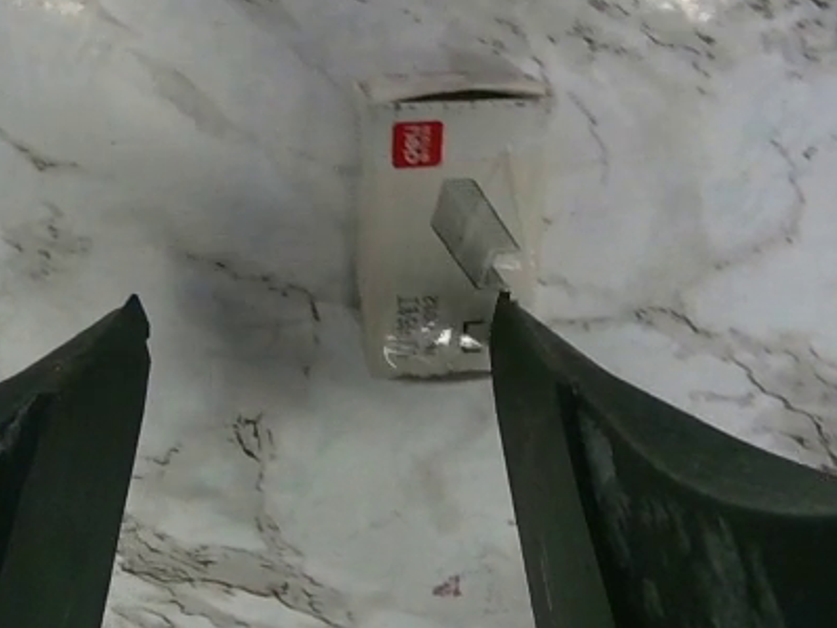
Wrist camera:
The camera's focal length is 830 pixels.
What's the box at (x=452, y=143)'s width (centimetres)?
3.5 cm
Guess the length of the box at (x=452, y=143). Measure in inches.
2.3 in
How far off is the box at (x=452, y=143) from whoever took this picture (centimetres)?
14.1 cm
